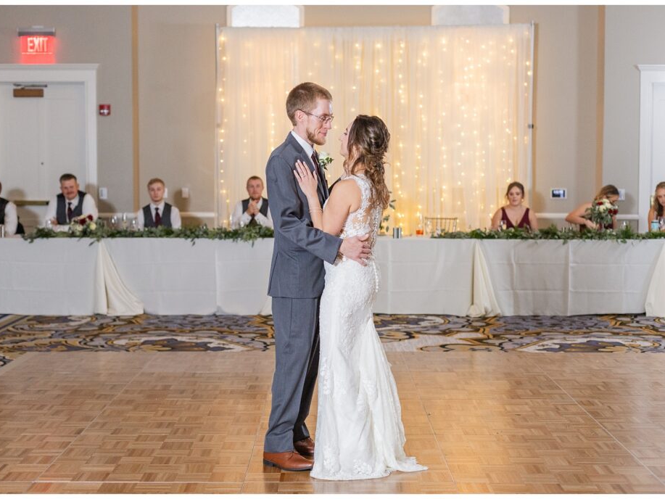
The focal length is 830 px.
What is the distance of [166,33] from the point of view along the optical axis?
10402 mm

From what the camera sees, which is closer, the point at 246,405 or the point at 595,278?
the point at 246,405

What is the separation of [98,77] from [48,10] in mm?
1045

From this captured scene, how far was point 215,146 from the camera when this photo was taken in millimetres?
10429

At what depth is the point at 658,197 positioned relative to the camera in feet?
29.1

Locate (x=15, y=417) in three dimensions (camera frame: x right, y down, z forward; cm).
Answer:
(-167, 88, 436)

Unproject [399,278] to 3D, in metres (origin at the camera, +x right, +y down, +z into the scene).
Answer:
(0.64, 0.28, 7.90)

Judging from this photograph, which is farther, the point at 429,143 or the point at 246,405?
the point at 429,143

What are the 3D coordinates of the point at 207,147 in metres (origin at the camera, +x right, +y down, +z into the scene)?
(-1.58, -1.29, 10.50)

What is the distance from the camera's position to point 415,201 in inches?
408

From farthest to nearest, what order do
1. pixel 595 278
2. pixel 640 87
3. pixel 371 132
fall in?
pixel 640 87 → pixel 595 278 → pixel 371 132

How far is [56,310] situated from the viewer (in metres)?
7.88

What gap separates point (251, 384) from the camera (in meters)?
5.14

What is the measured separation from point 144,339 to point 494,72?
229 inches

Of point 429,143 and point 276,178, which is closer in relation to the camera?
point 276,178

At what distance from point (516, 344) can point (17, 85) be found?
23.7 ft

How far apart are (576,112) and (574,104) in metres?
0.10

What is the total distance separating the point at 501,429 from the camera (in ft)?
13.6

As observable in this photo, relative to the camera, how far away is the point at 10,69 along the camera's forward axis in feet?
33.8

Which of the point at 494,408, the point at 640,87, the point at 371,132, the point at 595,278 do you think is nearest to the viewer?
the point at 371,132

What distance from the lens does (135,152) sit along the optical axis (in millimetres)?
10403

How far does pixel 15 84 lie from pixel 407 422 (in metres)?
8.10

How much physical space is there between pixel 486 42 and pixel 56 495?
846cm
